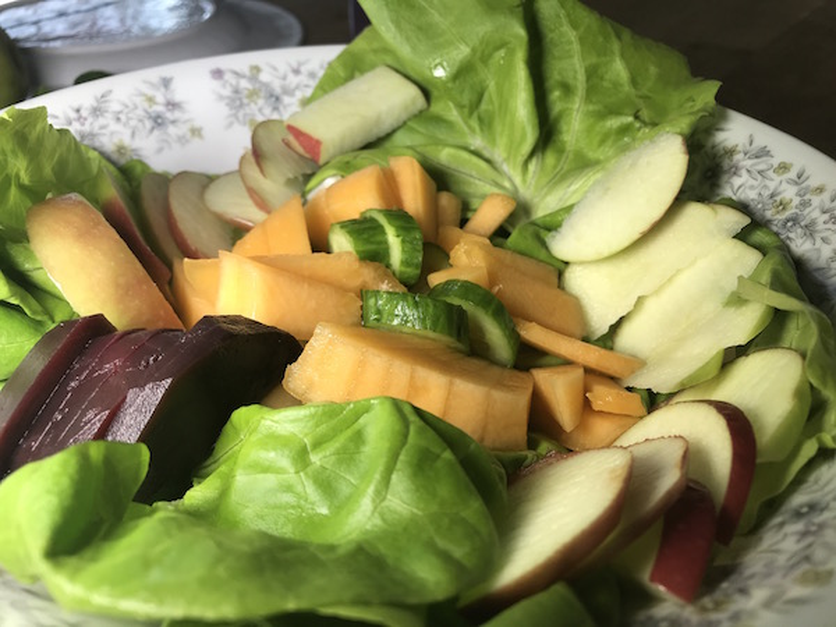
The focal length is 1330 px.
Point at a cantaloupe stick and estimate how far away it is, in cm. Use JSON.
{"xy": [425, 376], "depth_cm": 35.9}
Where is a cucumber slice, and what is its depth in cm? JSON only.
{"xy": [417, 316], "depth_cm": 36.9}
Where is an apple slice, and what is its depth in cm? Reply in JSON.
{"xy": [648, 261], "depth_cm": 40.8}
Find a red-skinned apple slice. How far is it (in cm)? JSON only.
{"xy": [555, 521], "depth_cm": 30.4}
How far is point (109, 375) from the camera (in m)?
0.355
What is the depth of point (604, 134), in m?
0.451
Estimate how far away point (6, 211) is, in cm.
40.1
